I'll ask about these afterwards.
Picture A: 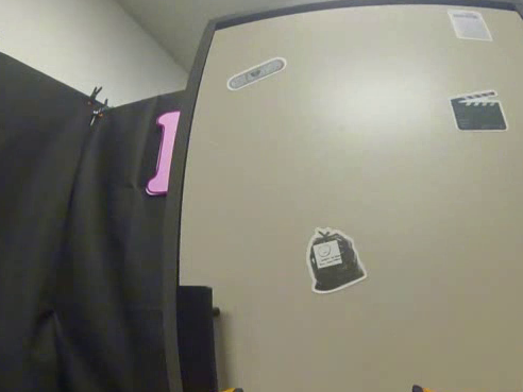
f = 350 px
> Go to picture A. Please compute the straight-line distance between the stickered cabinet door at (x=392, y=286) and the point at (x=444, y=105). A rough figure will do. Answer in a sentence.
The point at (x=444, y=105) lies at a distance from the stickered cabinet door at (x=392, y=286) of about 0.18 m.
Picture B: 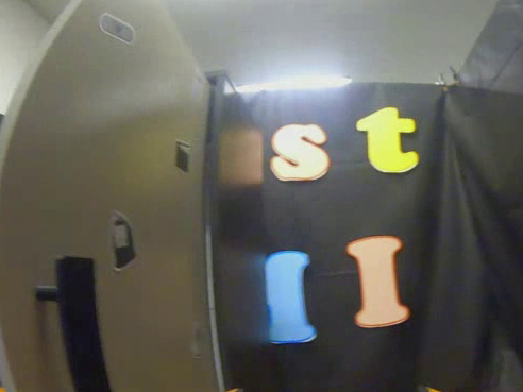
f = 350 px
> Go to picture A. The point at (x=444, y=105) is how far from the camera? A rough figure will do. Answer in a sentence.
The camera sees the point at (x=444, y=105) at a depth of 0.25 m.
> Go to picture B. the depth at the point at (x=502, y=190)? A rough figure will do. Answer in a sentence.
Measured from the camera, the point at (x=502, y=190) is 0.74 m away.
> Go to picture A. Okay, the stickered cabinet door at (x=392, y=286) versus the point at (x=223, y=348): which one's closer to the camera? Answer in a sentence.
Of the two, the stickered cabinet door at (x=392, y=286) and the point at (x=223, y=348), the one nearest the camera is the stickered cabinet door at (x=392, y=286).
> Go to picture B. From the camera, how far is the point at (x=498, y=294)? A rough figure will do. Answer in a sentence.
The point at (x=498, y=294) is at a depth of 0.77 m.
